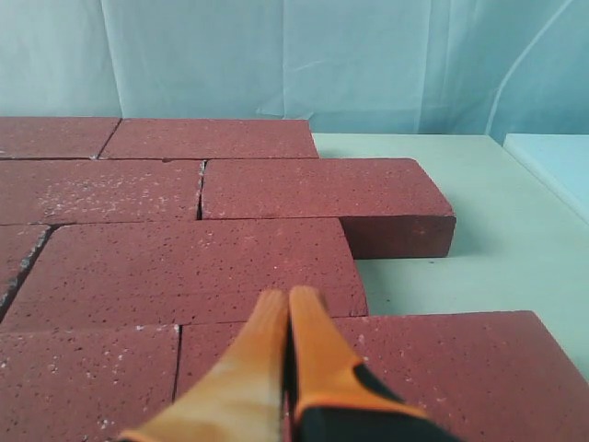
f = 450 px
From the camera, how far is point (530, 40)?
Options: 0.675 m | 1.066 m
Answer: 0.675 m
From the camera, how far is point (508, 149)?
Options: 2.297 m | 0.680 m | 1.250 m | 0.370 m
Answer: 0.680 m
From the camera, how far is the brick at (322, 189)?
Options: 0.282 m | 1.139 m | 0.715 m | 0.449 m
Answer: 0.449 m
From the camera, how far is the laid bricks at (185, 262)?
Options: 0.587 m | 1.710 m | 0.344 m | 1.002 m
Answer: 0.344 m
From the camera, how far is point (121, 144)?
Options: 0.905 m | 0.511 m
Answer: 0.511 m
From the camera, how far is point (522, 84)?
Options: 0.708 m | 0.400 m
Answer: 0.708 m
